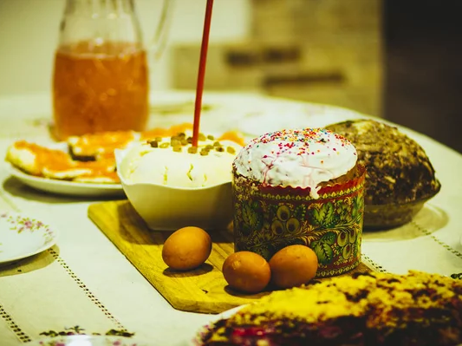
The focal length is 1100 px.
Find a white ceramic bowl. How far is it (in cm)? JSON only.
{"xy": [178, 203], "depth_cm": 124.6}
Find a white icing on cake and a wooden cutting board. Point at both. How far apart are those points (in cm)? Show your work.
White icing on cake: pixel (296, 158), depth ≈ 111.0 cm
Wooden cutting board: pixel (159, 275), depth ≈ 114.6 cm
Offset across the image ≈ 18.5 cm
Depth offset = 114.6 − 111.0 = 3.6 cm
Total distance = √(offset across the image² + depth offset²) = √(18.5² + 3.6²) = 18.8 cm
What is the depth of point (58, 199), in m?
1.428
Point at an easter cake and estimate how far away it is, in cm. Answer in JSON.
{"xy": [300, 196], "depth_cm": 109.9}
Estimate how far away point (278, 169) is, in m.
1.103
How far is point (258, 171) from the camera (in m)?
1.117
